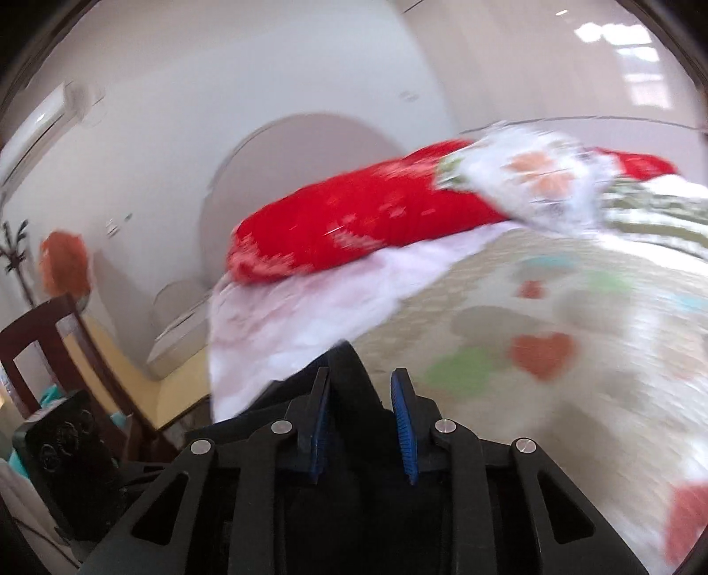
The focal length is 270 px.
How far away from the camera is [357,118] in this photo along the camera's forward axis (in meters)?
1.513

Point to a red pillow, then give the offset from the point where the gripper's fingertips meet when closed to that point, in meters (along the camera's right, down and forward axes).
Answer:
(354, 221), offset (-0.019, -0.259, 0.578)

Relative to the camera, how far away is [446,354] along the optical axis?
357mm

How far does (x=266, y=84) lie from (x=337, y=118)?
1.746 ft

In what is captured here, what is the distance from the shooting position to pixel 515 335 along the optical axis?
0.328 metres

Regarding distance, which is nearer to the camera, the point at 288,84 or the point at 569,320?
the point at 569,320

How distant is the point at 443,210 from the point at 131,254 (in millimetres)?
1533

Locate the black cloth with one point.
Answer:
(354, 381)

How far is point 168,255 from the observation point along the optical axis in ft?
3.989

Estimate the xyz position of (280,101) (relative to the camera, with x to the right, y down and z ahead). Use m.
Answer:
(-0.496, -1.244, 1.273)

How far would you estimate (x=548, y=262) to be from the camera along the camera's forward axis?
16.08 inches

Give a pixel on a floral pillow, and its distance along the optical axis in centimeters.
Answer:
(531,177), 48.5 centimeters

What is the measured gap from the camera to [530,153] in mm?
509

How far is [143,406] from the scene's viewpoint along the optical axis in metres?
0.679

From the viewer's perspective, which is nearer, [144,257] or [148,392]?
[148,392]

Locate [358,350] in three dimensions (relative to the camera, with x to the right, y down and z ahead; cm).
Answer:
(-0.5, 7.4, 44.0)

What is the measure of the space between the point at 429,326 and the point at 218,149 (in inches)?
59.44

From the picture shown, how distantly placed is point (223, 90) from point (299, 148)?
663 mm

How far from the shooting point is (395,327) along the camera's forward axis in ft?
1.491

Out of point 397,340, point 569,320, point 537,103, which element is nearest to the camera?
point 569,320

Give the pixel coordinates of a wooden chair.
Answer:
(53,354)
